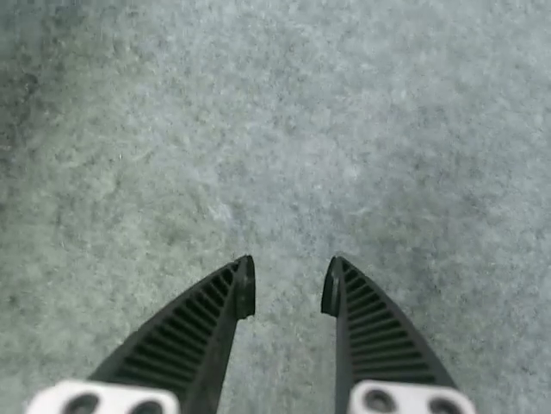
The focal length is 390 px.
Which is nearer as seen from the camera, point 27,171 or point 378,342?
point 378,342

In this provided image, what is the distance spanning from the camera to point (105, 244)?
0.817ft

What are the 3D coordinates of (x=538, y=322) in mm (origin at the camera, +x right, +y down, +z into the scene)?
(177, 79, 260)

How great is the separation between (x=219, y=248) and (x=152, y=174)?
66 mm

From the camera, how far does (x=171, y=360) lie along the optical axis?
0.087 metres

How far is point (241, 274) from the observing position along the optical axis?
121mm

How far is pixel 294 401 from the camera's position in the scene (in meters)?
0.240

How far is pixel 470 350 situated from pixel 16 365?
0.280 m

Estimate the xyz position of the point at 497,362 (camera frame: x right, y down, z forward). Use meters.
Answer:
(0.145, 0.103, 0.252)

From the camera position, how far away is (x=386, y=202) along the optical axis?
266mm

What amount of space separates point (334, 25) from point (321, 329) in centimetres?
21.6

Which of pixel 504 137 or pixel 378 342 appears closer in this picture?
pixel 378 342

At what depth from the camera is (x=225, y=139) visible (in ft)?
0.874

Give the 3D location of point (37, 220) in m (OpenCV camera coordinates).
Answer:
(-0.148, 0.011, 0.249)

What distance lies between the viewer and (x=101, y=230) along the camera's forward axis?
0.822ft

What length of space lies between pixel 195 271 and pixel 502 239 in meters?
0.207

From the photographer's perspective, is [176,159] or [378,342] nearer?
[378,342]

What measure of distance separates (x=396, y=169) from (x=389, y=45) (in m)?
0.095

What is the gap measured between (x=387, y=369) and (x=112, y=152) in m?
0.230

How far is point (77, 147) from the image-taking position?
0.259 meters

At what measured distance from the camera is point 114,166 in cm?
25.8
